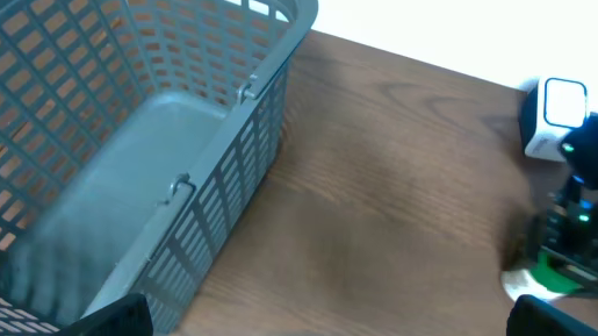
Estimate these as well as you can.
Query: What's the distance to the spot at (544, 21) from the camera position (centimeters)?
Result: 58.7
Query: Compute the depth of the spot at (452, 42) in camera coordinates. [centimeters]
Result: 67.9
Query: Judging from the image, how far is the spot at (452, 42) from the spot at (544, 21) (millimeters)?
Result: 147
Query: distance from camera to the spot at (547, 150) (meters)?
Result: 0.598
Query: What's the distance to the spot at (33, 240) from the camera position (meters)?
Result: 0.511
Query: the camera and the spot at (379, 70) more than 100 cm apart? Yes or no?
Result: no
